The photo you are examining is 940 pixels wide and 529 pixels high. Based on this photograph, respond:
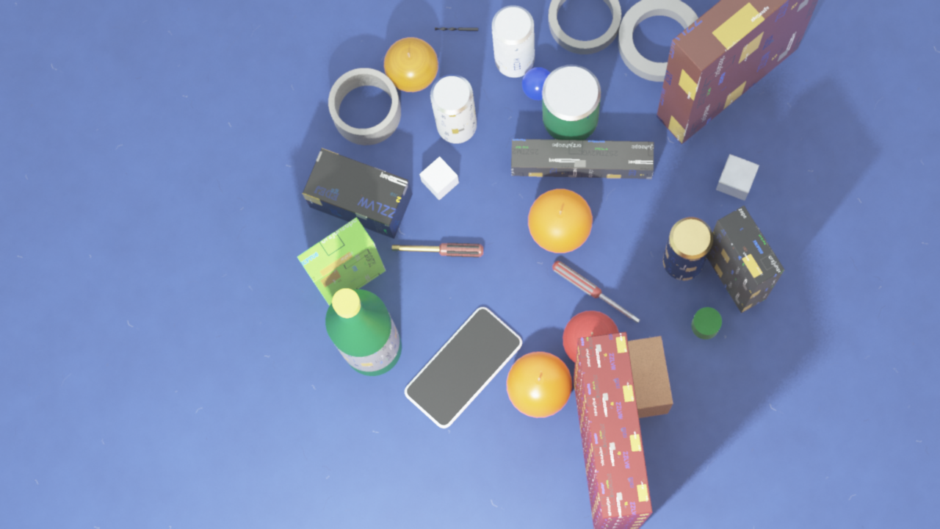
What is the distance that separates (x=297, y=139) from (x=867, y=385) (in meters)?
0.809

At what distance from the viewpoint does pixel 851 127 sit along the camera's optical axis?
222.7cm

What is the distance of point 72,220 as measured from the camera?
224.7 cm

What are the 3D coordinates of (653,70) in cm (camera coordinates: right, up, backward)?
(24.3, 25.6, -223.1)

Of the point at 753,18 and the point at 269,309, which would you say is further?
the point at 269,309

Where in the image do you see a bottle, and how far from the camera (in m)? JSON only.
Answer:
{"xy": [363, 331], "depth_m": 1.973}

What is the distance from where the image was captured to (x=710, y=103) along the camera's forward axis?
2138 millimetres

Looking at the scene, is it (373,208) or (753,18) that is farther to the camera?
(373,208)

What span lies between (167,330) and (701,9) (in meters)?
0.829

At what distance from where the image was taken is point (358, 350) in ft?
6.562

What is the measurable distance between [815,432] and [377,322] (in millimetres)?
587

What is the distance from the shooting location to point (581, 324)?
2.123 m

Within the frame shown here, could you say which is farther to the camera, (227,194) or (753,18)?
(227,194)

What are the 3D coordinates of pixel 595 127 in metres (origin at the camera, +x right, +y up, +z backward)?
(0.165, 0.180, -2.226)

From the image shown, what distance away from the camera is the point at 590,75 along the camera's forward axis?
214.4 centimetres

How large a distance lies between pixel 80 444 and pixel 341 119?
1.787 ft

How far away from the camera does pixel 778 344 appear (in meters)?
2.169

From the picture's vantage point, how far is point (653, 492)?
2136 mm
